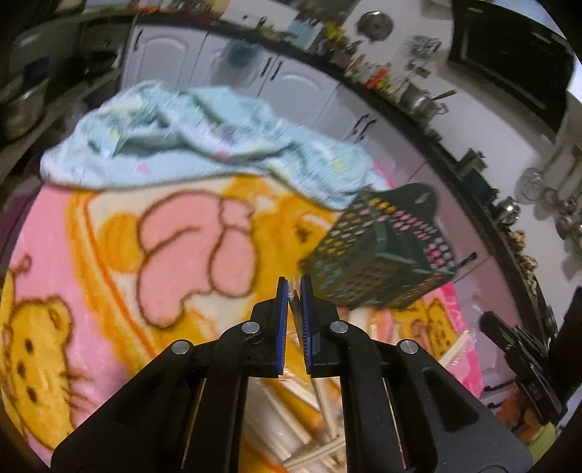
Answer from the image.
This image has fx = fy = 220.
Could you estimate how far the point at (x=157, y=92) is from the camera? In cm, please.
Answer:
about 34.2 centimetres
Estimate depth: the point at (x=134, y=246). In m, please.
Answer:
about 0.187 metres
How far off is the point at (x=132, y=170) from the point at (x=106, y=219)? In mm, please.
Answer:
about 80 millimetres
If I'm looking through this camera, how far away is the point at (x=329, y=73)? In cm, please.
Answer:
about 107.2 centimetres
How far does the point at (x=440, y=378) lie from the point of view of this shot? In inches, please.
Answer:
about 1.8 inches
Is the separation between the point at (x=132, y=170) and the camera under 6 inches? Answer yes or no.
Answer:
no
